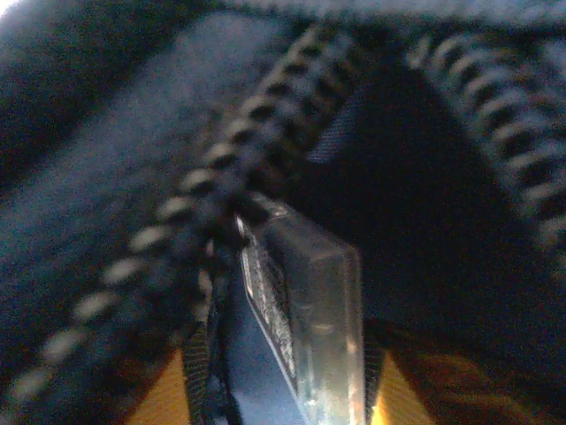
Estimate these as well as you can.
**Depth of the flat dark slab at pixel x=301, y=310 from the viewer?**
It's 9.1 cm away.

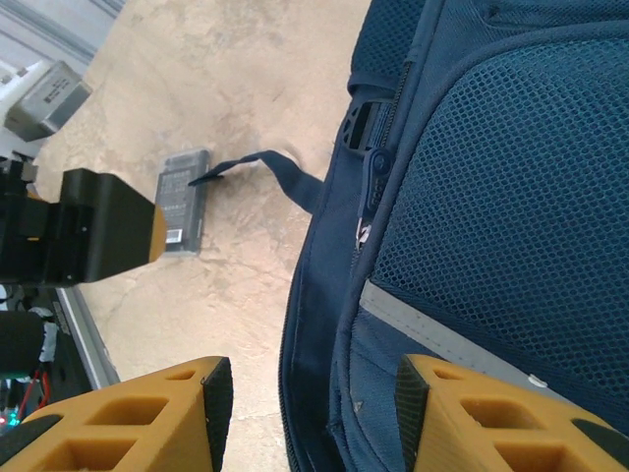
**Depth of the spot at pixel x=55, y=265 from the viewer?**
It's 18.5 cm away.

